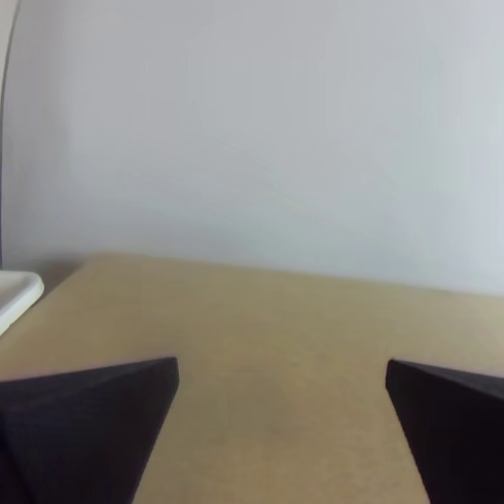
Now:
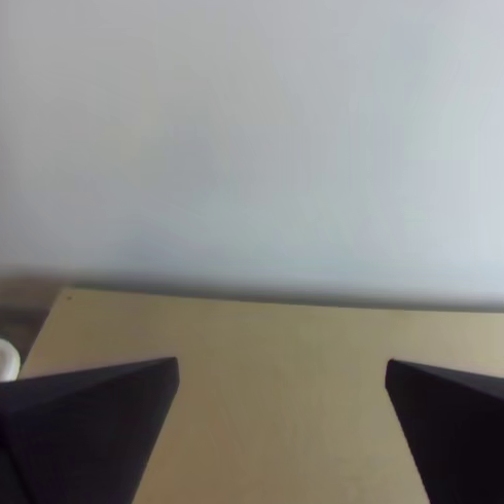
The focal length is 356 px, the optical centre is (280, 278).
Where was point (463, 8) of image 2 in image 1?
[465, 6]
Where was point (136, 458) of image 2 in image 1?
on the gripper
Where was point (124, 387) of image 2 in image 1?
on the gripper
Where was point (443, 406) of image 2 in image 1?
on the gripper
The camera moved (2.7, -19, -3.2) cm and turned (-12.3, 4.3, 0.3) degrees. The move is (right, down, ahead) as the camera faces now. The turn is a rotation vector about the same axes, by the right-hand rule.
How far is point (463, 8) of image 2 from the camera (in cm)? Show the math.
Match in image 1: (465, 6)
Lens distortion: too large to triangulate
Depth by eye ≈ 42.2 cm
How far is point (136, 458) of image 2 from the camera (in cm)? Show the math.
Match in image 1: it moves with the camera, so can't triangulate
Depth by eye ≈ 7.5 cm
